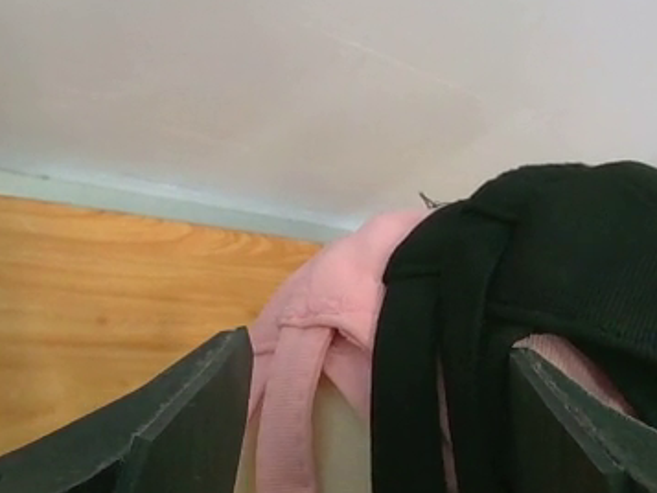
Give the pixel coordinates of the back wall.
(332, 2)
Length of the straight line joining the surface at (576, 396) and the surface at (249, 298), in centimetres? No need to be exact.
58
